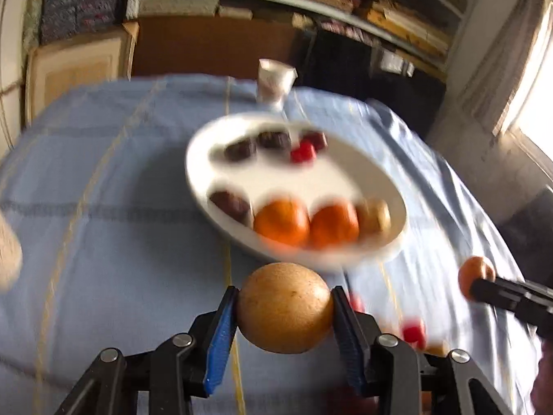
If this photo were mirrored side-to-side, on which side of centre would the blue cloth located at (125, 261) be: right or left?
Right.
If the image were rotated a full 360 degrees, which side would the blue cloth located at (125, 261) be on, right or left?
Left.
